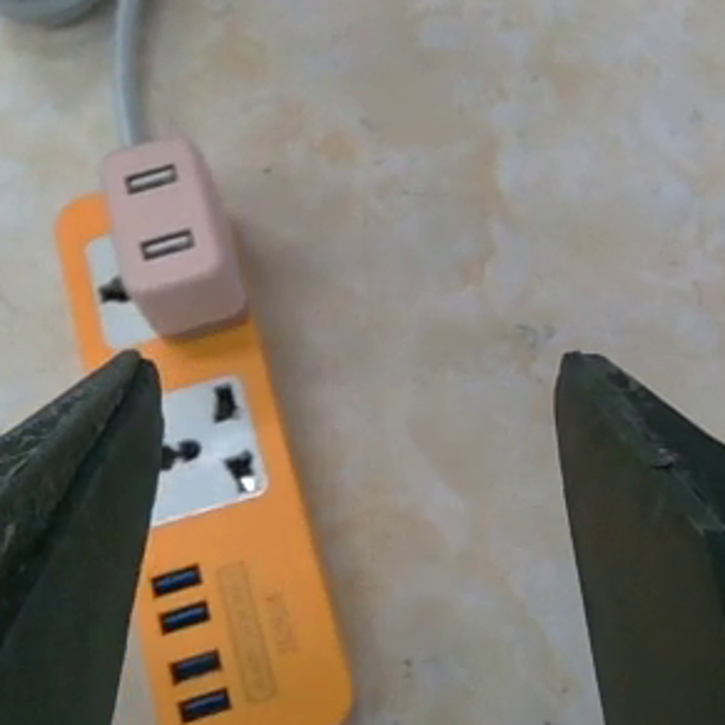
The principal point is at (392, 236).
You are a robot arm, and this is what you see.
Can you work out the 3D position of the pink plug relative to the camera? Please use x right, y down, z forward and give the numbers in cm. (-5.2, 0.1, 26.1)
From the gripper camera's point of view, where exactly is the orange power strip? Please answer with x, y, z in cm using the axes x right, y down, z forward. (-4.1, 9.4, 27.4)
